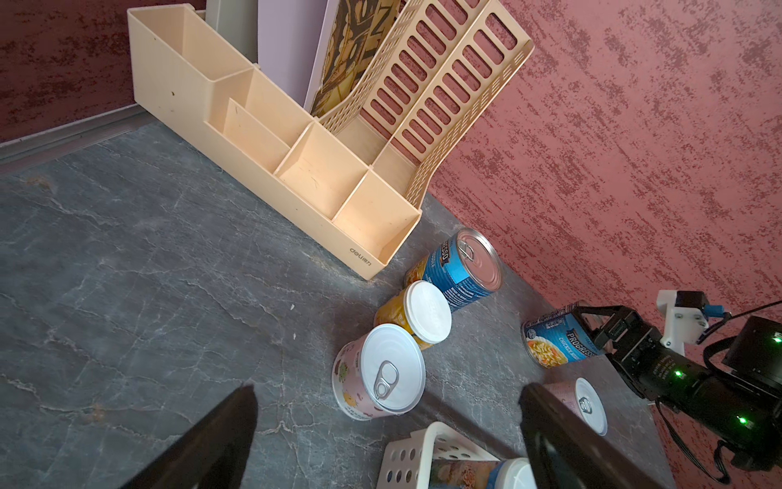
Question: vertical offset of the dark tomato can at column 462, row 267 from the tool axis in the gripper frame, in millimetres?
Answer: 83 mm down

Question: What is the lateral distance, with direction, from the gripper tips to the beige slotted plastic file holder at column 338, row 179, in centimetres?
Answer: 6.3 cm to the left

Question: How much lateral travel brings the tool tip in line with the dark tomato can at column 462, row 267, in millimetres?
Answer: 88 mm to the right

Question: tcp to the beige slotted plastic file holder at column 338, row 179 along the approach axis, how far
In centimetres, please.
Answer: 28.5 cm

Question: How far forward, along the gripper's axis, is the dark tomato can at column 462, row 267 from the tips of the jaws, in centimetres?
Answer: 21.4 cm

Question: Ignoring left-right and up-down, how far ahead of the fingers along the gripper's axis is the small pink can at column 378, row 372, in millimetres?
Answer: 111 mm

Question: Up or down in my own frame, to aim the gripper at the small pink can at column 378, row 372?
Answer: down

